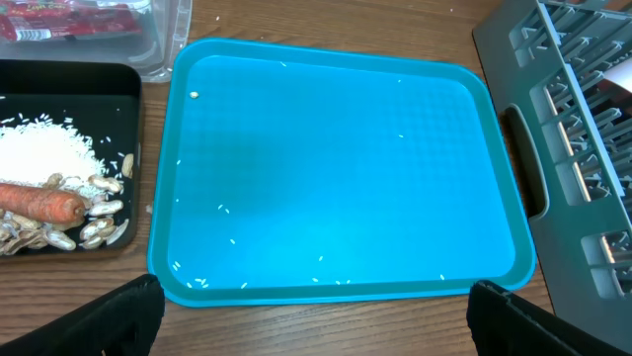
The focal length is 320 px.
[request] What's the depth of the teal tray at x=339, y=143 in this frame, in centimeters? Just the number.
[reply] 38.3
[request] What's the spatial distance between the grey dish rack at x=549, y=43 and the black tray at x=86, y=92, in centimeters? Just the number.
[reply] 53.2
[request] Can you see whether the grey dish rack or the carrot is farther from the camera?
[reply] grey dish rack
[request] I'm wondering whether the teal tray at x=339, y=143 is less wide than 18 cm.
[reply] No
[request] From this vantage point, how far off is the black tray at x=86, y=92, in centimeters? Just the number.
[reply] 33.5
